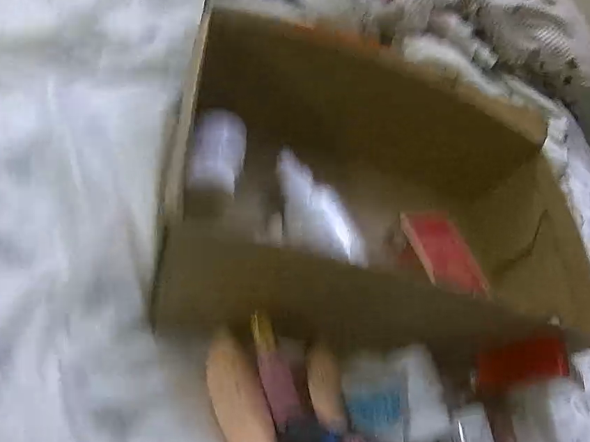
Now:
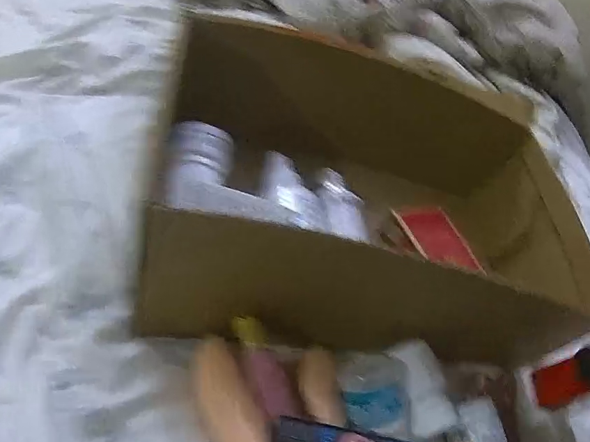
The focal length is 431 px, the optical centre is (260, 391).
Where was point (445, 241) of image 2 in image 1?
[450, 251]
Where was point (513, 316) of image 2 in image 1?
[512, 332]
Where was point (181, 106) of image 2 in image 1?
[199, 107]
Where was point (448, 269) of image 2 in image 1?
[456, 289]
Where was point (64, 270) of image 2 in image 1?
[79, 261]
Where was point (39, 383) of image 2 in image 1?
[54, 373]
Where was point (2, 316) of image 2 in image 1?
[17, 305]
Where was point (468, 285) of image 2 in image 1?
[473, 303]
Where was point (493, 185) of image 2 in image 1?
[500, 195]
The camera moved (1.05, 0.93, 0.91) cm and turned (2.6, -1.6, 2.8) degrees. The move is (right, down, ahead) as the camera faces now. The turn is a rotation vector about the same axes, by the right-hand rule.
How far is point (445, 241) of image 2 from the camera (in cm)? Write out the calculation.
Match in image 1: (450, 251)
Lens distortion: too large to triangulate
Depth ≈ 27.9 cm
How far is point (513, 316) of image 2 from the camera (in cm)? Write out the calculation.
Match in image 1: (512, 332)
Lens distortion: too large to triangulate
Depth ≈ 20.1 cm
